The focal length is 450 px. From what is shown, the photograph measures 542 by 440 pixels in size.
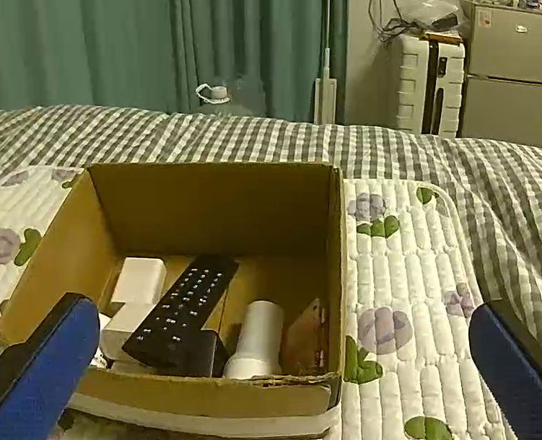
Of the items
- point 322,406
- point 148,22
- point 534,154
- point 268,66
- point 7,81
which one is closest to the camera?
point 322,406

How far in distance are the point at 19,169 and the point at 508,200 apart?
1.921ft

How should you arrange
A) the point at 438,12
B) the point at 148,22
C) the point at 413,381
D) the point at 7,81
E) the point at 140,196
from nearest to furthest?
the point at 413,381 → the point at 140,196 → the point at 7,81 → the point at 438,12 → the point at 148,22

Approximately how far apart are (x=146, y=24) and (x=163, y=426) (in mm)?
1985

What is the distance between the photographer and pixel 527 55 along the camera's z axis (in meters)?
1.481

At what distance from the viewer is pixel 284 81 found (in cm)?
217.8

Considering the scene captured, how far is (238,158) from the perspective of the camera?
55.3 centimetres

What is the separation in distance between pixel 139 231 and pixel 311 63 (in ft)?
6.289

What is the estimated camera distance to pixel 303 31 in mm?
2055

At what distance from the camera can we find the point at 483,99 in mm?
1612

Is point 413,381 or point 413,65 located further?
point 413,65

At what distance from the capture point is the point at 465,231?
0.410m

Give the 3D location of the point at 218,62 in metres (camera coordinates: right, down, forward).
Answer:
(-0.279, -0.815, 2.208)

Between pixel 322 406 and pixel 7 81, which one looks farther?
pixel 7 81

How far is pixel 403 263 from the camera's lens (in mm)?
392

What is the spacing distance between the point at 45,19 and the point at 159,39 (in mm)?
887

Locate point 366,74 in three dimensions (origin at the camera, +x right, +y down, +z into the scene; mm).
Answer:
(468, -703, 2054)

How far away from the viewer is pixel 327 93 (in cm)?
216.4

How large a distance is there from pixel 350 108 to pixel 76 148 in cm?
179.6

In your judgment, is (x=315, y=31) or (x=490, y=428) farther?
(x=315, y=31)

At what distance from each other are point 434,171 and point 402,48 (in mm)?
1294

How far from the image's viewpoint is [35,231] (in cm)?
43.7

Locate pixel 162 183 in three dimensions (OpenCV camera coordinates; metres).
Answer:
(-0.092, -0.030, 0.368)
